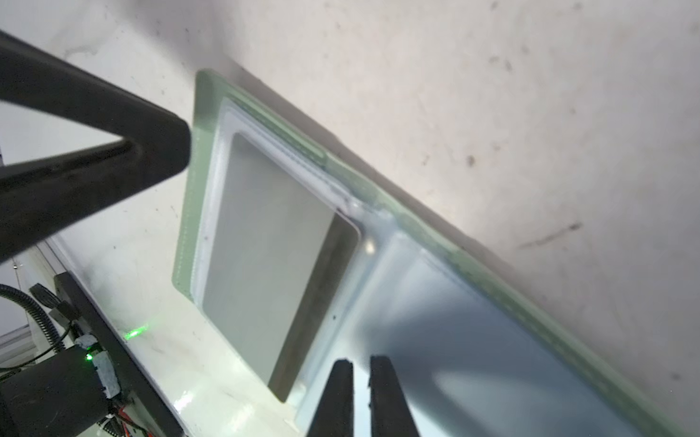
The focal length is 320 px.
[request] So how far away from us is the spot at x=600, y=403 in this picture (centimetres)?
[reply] 7.2
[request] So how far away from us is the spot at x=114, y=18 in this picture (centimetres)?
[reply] 14.4
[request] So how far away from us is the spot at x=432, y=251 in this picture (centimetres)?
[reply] 8.4
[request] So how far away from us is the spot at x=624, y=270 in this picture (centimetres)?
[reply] 6.3
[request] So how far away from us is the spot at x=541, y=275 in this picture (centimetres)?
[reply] 7.2
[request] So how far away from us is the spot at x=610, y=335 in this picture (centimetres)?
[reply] 6.8
